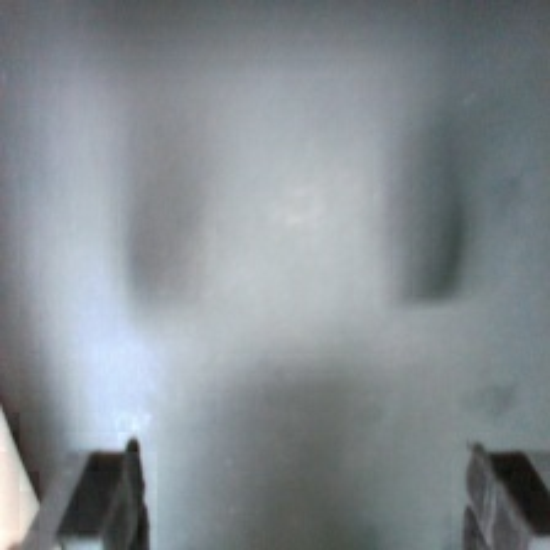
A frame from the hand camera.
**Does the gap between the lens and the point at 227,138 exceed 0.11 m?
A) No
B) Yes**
A

